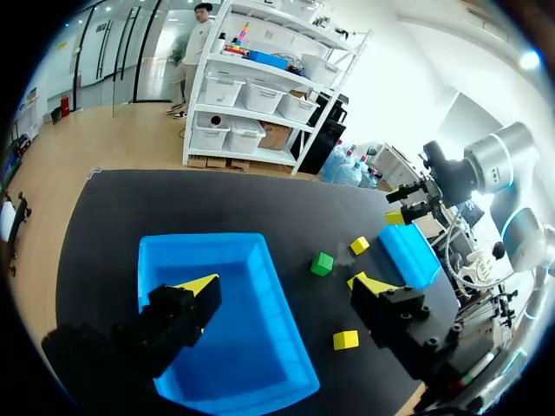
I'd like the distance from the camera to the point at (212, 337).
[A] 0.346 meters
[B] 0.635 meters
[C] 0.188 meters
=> [C] 0.188 meters
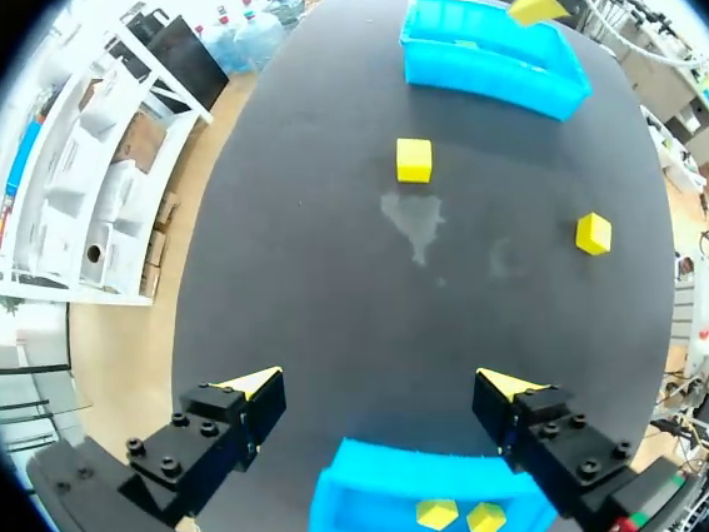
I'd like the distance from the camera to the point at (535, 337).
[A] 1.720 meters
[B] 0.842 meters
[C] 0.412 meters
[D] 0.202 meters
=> [D] 0.202 meters
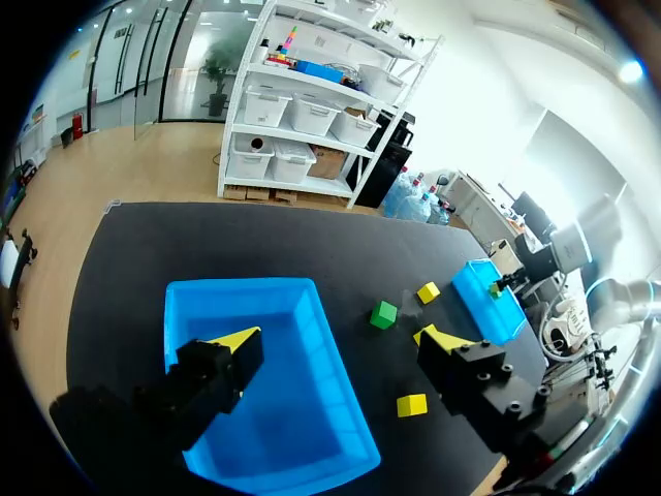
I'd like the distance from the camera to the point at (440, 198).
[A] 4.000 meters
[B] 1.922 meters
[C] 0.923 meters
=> [B] 1.922 meters
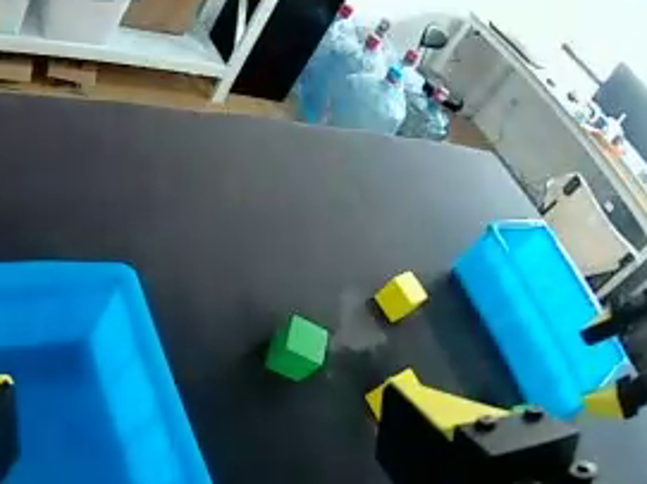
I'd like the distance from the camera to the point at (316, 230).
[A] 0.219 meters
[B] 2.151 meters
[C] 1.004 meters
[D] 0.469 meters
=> [D] 0.469 meters
